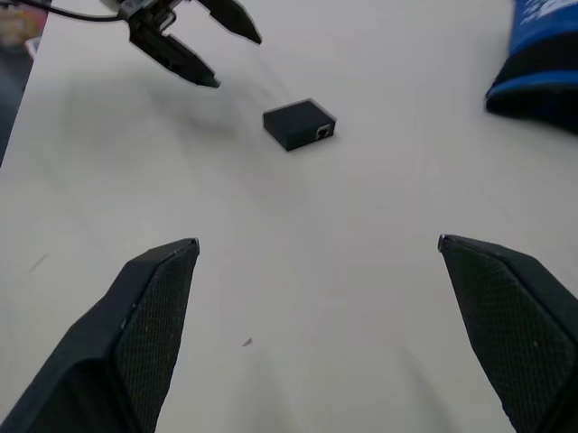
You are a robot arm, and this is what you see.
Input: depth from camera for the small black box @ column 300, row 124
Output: approx. 325 millimeters
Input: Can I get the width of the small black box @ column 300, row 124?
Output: approx. 59 millimeters
